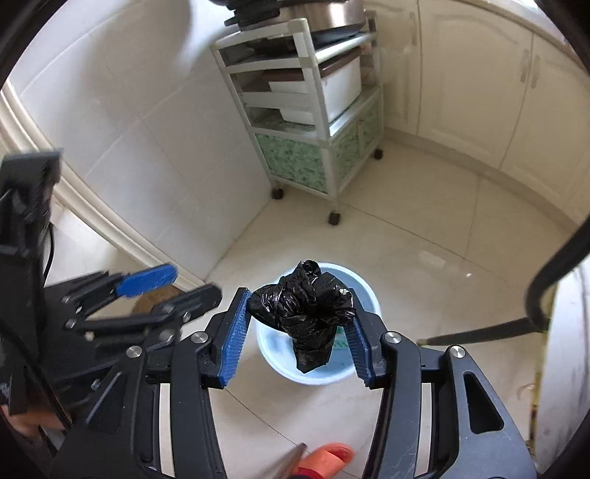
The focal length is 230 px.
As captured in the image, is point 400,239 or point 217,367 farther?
point 400,239

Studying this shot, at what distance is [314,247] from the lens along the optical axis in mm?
819

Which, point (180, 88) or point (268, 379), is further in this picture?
point (268, 379)

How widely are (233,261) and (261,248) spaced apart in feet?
0.409

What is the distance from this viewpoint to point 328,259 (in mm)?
786

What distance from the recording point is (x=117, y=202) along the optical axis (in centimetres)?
46.8

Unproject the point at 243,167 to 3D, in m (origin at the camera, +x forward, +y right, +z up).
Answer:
(0.773, -0.171, 0.249)

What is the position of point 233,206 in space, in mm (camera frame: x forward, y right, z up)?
(817, -216, 115)

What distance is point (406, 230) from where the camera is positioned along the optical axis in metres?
0.763

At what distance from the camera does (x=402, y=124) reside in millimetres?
854

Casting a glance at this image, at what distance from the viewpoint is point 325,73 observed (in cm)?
44.6

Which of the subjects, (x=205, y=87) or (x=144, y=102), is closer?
(x=144, y=102)

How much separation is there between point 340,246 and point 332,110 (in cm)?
45.7

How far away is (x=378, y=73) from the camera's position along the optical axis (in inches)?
24.86

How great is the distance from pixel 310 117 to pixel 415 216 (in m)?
0.539

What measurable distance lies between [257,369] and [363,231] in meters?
0.601

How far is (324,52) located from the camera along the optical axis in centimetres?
37.9

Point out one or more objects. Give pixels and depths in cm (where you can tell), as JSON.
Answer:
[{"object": "black bag", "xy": [305, 309], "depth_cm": 10.5}, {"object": "chair leg", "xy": [479, 333]}]
